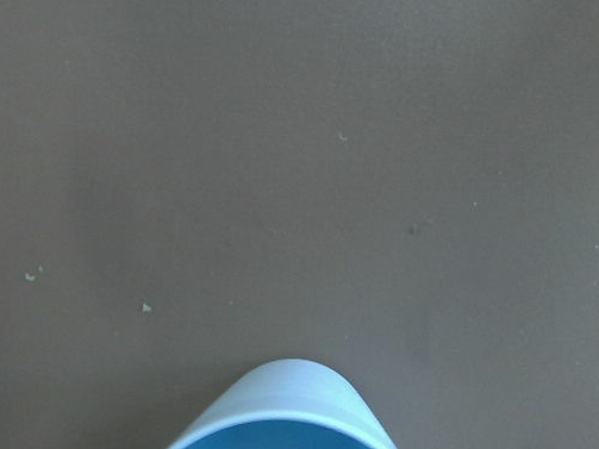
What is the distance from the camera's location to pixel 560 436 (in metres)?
0.206

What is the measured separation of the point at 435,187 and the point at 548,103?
0.052 m

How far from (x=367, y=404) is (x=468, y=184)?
3.58 inches

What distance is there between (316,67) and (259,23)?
2.7 cm

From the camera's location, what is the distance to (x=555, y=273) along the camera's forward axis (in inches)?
8.08

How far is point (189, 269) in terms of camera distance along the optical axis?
0.210 meters

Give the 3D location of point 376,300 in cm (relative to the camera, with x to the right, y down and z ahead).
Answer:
(2.9, 2.9, 20.8)

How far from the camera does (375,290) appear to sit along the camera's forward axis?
20.8 cm

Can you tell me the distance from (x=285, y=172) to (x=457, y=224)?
0.068 m

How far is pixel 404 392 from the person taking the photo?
0.208m

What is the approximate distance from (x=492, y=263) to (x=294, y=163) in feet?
0.272

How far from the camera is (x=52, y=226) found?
211mm

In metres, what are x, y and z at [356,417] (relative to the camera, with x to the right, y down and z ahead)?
(0.018, 0.061, 0.177)

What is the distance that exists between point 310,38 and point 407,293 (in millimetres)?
103

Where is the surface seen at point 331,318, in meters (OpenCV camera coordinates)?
(0.012, 0.035, 0.208)

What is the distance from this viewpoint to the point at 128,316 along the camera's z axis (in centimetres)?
21.1

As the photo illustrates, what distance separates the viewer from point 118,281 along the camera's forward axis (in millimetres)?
211

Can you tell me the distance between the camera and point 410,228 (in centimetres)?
20.7
